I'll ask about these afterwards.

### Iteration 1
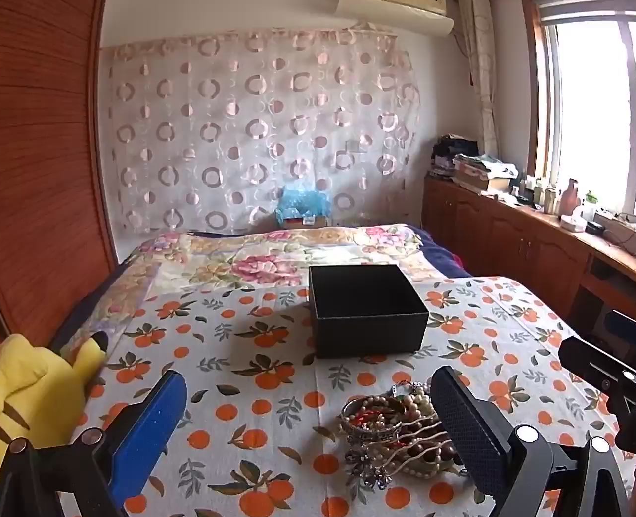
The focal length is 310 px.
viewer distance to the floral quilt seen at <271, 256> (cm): 132
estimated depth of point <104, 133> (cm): 167
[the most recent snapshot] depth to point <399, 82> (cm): 195

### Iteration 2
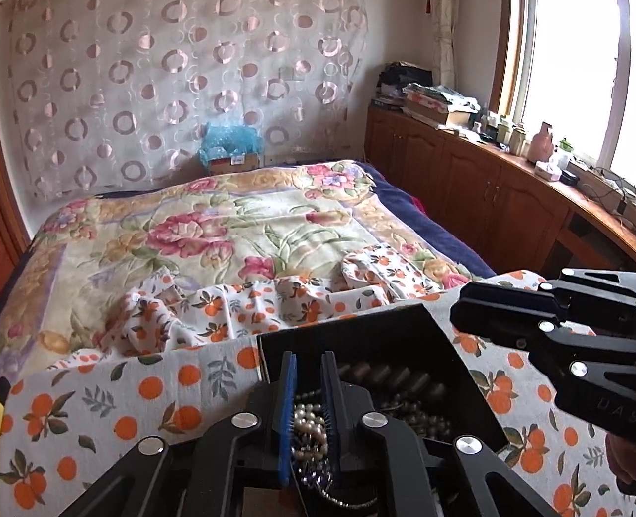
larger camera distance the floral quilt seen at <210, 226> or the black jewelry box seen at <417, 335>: floral quilt
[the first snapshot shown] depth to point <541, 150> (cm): 154
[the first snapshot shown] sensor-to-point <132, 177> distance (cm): 186
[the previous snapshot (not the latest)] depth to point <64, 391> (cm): 40
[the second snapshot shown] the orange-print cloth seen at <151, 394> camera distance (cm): 20
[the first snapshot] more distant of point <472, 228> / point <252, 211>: point <252, 211>
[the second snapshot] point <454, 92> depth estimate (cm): 152
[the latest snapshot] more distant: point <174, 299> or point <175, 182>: point <175, 182>
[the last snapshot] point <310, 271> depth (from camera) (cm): 76
